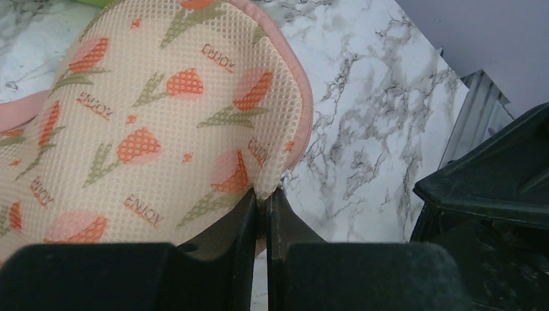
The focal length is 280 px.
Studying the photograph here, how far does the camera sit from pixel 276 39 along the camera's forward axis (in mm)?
152

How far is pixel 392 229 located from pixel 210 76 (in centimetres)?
30.4

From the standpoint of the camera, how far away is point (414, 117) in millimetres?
416

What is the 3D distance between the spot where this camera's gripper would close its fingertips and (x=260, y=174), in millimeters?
18

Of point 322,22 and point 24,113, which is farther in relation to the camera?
point 322,22

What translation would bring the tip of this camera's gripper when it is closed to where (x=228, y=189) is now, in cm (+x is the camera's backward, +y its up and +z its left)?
(-0.6, 0.2, 2.0)

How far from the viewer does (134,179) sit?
0.499ft

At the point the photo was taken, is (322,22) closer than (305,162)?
No

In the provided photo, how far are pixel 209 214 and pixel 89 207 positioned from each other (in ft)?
0.203

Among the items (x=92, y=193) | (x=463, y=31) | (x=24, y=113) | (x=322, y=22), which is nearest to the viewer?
(x=92, y=193)

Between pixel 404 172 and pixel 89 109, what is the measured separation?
364 millimetres

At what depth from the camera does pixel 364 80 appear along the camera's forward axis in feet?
1.259

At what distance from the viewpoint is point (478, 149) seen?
0.122 meters

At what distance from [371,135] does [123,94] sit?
301mm

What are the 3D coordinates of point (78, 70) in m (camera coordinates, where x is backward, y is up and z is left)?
(-0.157, 0.050, 0.113)

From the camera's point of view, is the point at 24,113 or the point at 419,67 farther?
the point at 419,67

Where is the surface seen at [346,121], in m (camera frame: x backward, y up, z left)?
(-0.356, 0.048, -0.088)

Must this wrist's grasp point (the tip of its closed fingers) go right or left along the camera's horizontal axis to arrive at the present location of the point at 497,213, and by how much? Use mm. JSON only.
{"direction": "right", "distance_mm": 88}

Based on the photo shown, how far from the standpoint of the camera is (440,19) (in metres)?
0.483

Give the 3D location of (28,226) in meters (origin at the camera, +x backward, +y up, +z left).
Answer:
(-0.145, -0.035, 0.130)

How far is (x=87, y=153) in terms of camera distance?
150 mm

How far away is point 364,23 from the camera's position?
16.01 inches

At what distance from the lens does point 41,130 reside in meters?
0.155

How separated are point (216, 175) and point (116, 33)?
101 millimetres

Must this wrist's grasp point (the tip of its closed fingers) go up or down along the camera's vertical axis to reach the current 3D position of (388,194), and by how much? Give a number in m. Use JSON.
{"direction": "down", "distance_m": 0.028}

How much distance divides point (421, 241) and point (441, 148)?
0.153 metres

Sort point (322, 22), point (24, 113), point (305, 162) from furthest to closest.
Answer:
point (322, 22)
point (305, 162)
point (24, 113)
